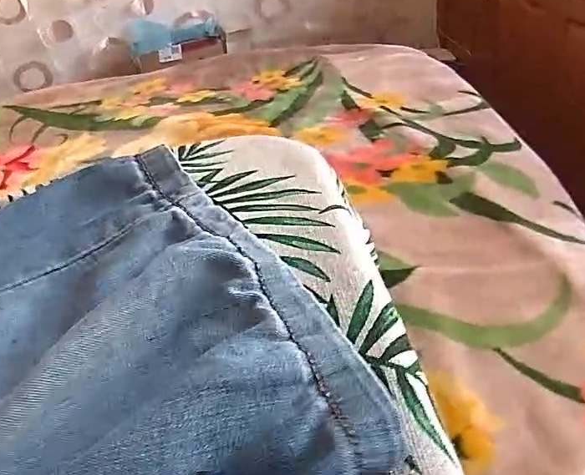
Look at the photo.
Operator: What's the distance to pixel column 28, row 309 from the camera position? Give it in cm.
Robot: 19.4 cm
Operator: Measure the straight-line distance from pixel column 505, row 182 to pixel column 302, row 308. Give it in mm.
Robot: 613 mm
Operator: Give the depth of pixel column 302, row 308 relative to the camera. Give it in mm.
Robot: 173 mm
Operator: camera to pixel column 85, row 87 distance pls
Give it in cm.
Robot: 114.0 cm
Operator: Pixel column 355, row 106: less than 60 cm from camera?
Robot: No
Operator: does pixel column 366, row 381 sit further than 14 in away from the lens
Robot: No
